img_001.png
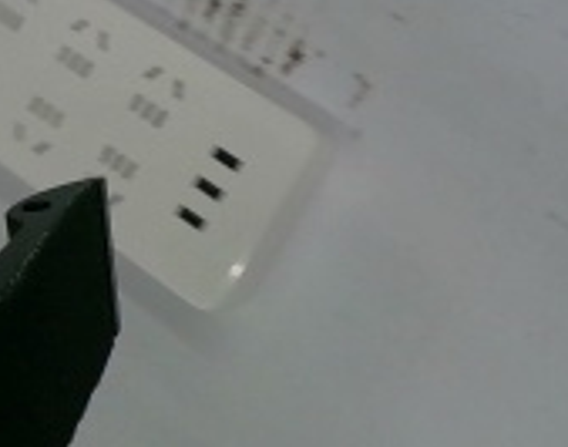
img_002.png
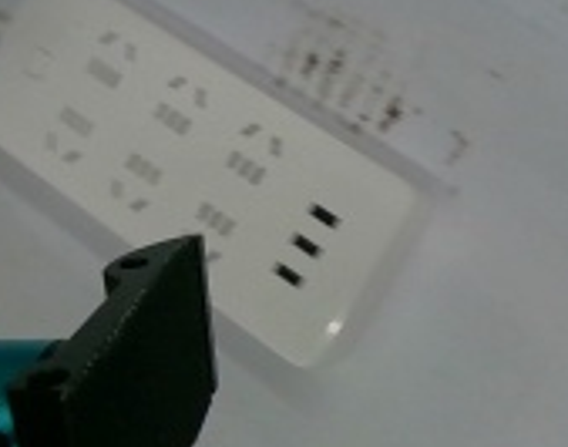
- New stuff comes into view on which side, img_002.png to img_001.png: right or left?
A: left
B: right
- B: right
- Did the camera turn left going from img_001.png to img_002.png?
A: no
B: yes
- B: yes
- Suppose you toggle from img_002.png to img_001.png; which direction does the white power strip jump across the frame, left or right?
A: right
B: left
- B: left
